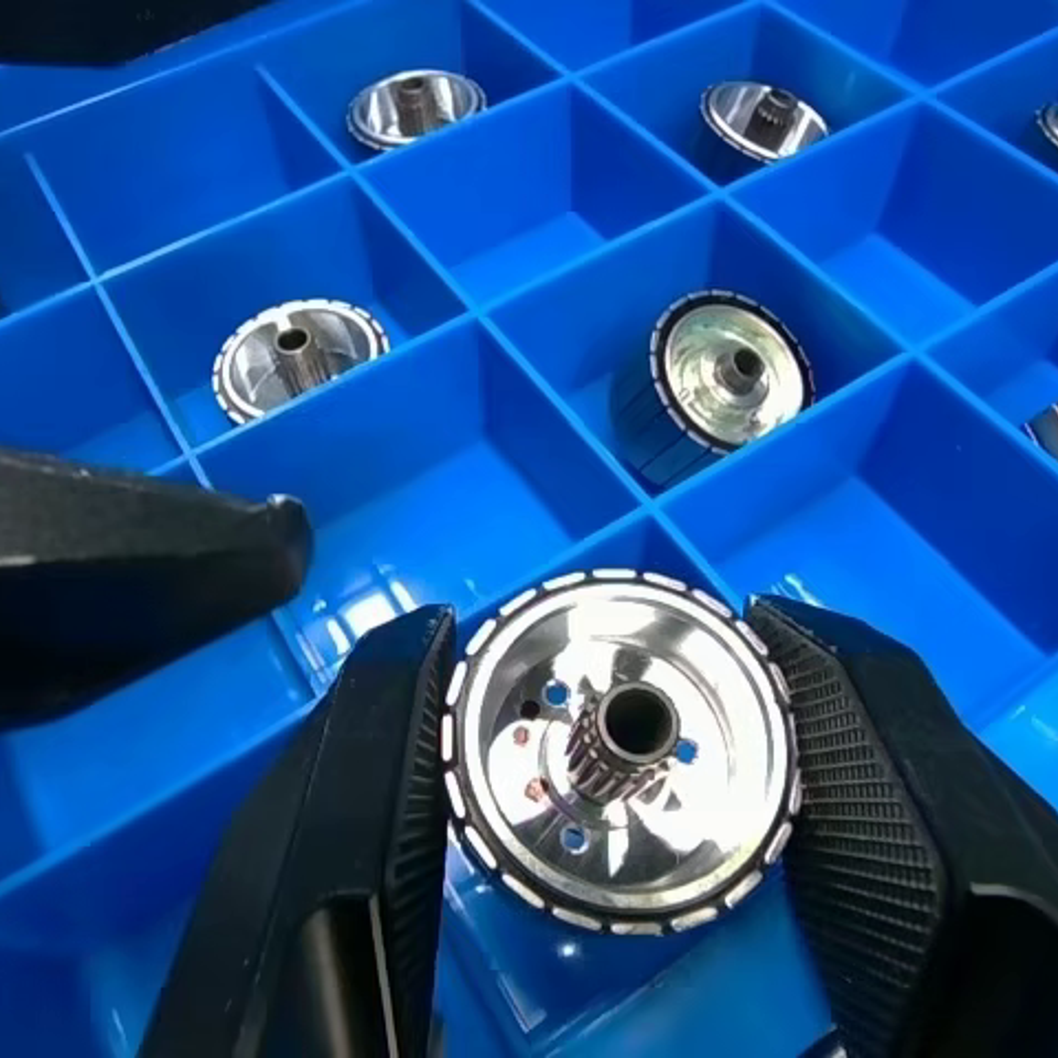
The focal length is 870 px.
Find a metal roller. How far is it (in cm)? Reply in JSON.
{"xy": [618, 754], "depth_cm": 8.0}
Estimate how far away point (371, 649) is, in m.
0.09
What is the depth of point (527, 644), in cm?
9.1
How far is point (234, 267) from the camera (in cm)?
17.9
